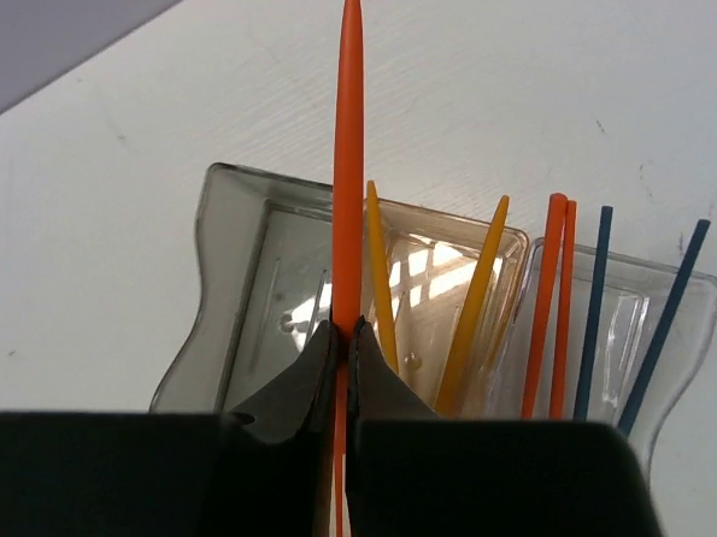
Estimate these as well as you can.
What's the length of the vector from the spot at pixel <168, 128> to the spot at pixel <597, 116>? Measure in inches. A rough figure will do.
11 in

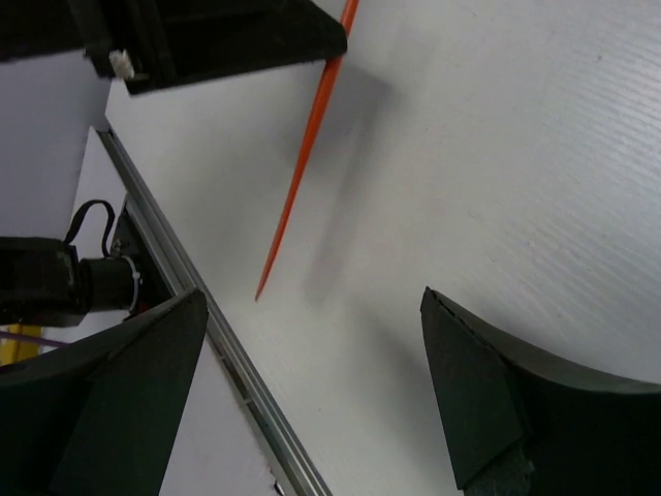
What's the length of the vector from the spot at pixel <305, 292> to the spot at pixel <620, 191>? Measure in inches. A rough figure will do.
8 in

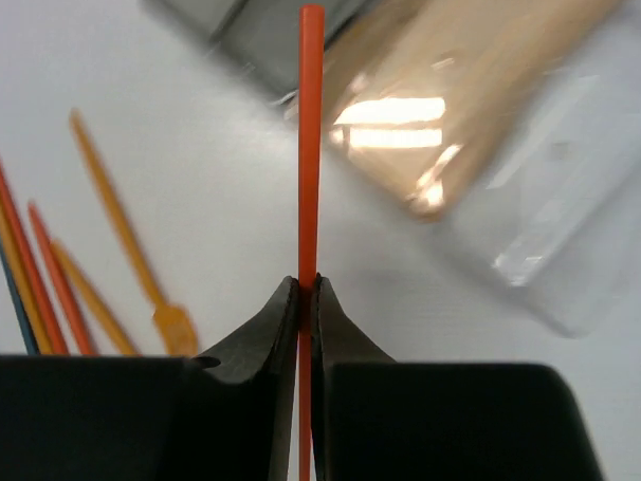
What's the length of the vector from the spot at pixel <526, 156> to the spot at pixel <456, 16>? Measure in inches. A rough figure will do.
3 in

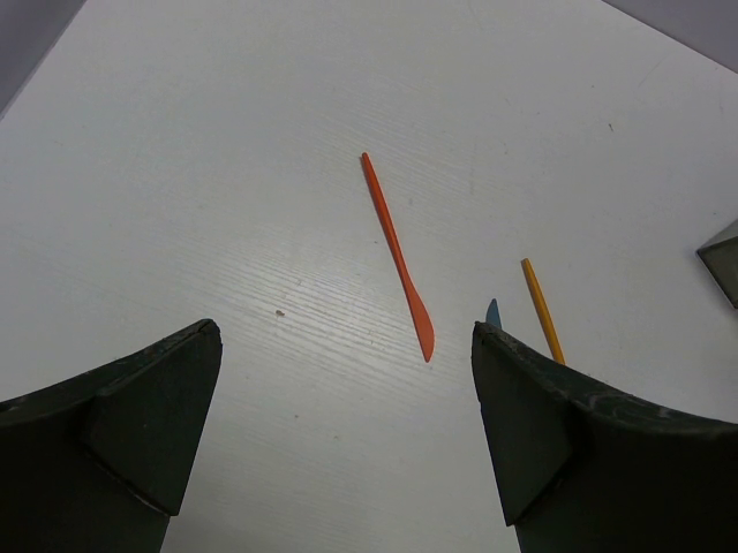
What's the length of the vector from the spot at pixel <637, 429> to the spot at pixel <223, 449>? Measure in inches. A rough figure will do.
12 in

